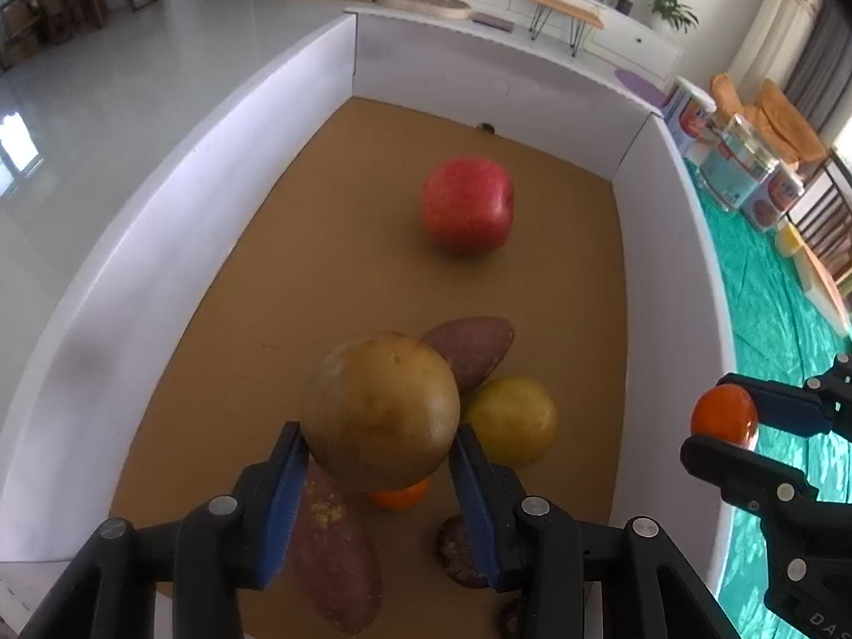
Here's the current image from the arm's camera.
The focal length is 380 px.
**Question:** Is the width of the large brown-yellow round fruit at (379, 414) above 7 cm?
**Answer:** No

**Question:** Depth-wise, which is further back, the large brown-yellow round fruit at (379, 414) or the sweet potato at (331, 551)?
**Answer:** The sweet potato

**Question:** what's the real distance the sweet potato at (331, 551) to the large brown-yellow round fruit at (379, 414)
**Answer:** 9.1 cm

